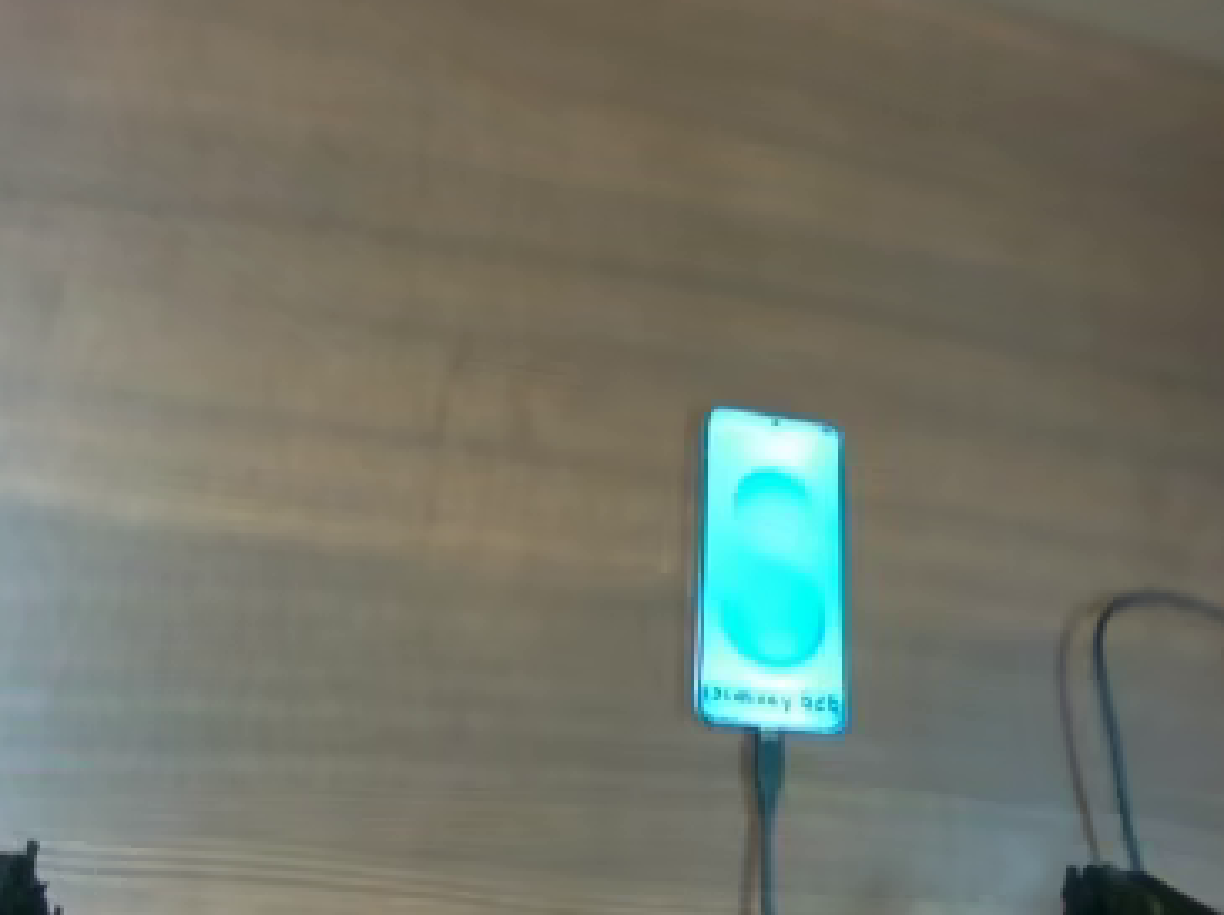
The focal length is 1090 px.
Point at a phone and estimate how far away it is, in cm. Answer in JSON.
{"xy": [772, 460], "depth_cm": 50.9}
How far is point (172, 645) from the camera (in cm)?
42.0
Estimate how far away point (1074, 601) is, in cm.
54.0
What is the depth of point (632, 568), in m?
0.481
